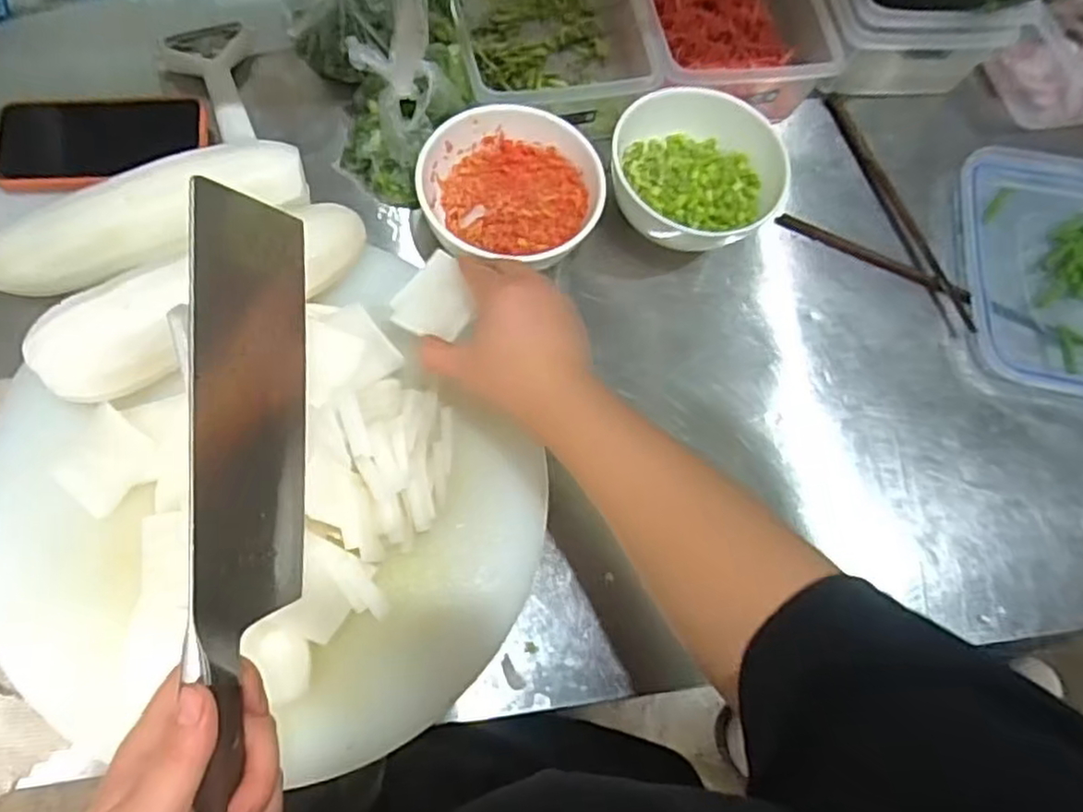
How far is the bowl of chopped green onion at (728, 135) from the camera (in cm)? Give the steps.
Edge pixels: (611, 169), (791, 169)
Physical size ≈ 14.3 cm
Size in the image = 791 - 611 = 180 px
Focal length ≈ 710 px
Depth = focal length · physical size / size in the image = 710 · 14.3 / 180 = 56.4 cm
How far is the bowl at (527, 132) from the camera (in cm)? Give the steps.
Edge pixels: (414, 186), (606, 186)
Physical size ≈ 14.8 cm
Size in the image = 606 - 414 = 192 px
Depth = focal length · physical size / size in the image = 710 · 14.8 / 192 = 54.7 cm
